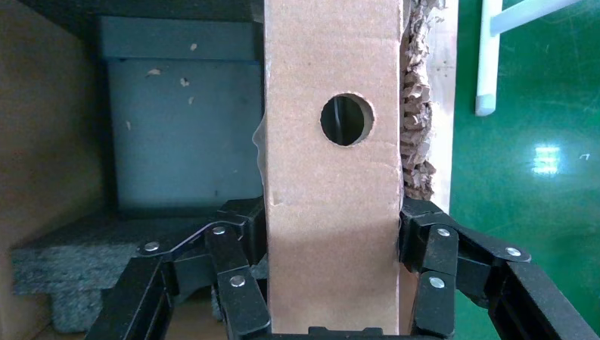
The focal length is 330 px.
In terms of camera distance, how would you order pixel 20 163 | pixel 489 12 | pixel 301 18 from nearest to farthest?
pixel 301 18 → pixel 20 163 → pixel 489 12

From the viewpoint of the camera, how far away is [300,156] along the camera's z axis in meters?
0.125

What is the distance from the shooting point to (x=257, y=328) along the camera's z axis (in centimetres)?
7.6

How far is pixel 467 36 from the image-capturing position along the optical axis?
3.297 ft

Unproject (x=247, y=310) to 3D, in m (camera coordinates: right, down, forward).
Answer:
(-0.013, 0.035, 0.081)

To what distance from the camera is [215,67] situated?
0.364 metres

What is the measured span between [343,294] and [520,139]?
4.060ft

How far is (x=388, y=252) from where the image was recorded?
0.130 metres

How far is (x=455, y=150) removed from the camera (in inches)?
42.08

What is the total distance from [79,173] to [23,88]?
10.4 centimetres

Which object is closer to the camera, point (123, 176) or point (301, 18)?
point (301, 18)

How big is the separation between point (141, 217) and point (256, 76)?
207mm

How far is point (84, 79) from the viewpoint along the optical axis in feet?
1.243

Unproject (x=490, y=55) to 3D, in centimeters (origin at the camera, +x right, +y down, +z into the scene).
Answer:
(60.1, -36.0, 102.1)

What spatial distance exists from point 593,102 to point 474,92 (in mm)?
488

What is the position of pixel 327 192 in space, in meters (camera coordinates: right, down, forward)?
(0.011, 0.009, 0.127)

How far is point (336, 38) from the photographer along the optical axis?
122mm

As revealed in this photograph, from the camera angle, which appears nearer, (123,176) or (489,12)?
(123,176)

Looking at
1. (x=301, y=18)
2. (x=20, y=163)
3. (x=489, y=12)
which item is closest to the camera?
(x=301, y=18)

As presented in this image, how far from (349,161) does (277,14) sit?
0.196ft

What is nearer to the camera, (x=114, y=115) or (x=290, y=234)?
(x=290, y=234)

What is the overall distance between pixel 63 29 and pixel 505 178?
49.10 inches

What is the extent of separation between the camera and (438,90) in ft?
3.204
